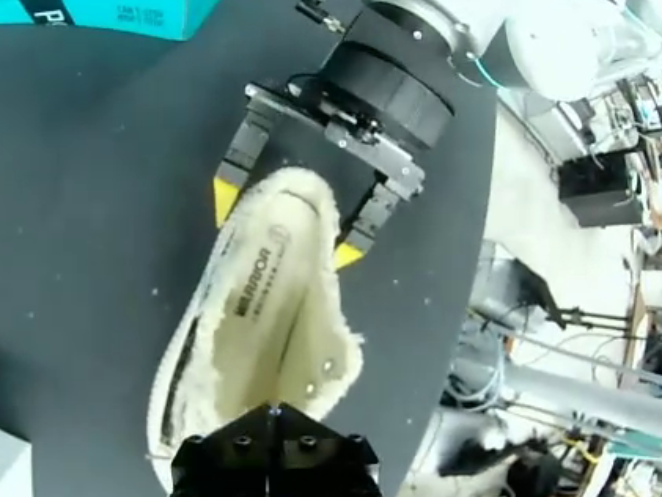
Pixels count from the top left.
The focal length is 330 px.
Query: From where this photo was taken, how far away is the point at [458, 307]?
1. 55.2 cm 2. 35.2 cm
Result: 2
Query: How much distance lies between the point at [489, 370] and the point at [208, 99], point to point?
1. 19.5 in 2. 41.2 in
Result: 2
